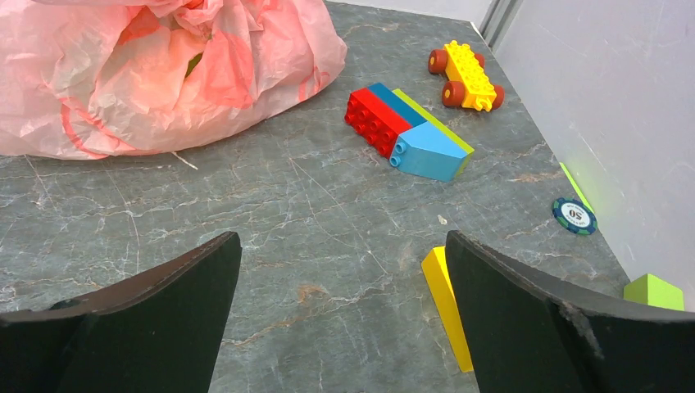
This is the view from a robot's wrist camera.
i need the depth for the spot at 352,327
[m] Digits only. 0.222
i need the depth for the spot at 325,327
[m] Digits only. 0.219
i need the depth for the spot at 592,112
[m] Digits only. 0.374
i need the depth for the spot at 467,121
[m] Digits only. 0.379
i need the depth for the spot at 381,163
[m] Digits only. 0.316
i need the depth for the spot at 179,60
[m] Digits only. 0.251
